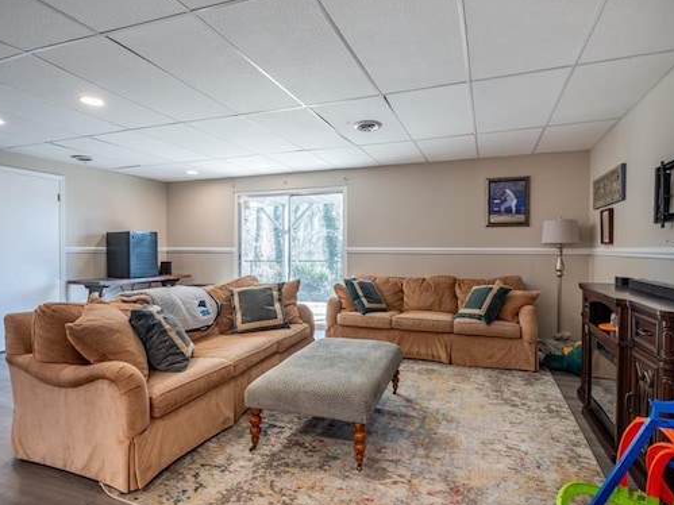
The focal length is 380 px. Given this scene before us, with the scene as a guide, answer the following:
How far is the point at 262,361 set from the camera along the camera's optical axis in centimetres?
297

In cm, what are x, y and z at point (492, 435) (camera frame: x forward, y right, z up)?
(242, 102, -120)

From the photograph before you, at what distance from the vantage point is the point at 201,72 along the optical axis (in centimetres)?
243

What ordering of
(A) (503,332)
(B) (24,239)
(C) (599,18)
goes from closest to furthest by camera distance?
(C) (599,18)
(A) (503,332)
(B) (24,239)

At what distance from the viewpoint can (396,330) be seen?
13.8ft

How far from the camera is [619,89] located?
2614 millimetres

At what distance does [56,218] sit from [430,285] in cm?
479

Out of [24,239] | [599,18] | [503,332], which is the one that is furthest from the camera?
[24,239]

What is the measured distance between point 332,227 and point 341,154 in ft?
4.29

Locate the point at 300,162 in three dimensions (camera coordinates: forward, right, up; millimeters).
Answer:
(5001, -476, 1185)

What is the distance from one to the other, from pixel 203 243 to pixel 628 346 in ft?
18.9

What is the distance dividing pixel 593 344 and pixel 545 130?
206 cm

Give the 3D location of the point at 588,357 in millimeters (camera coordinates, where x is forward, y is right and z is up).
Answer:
(2745, 1880, -784)

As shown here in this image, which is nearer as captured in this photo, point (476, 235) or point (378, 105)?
point (378, 105)

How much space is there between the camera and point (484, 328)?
3773 mm

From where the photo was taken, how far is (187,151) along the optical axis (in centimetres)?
443

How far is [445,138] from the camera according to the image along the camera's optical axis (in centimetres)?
386

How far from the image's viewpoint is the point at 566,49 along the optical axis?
2098 millimetres

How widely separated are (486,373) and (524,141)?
8.03 feet

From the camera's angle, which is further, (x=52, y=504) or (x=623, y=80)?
(x=623, y=80)

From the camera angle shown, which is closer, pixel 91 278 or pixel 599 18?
pixel 599 18

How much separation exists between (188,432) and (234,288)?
1.60 meters

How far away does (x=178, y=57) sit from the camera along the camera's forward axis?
2.25m
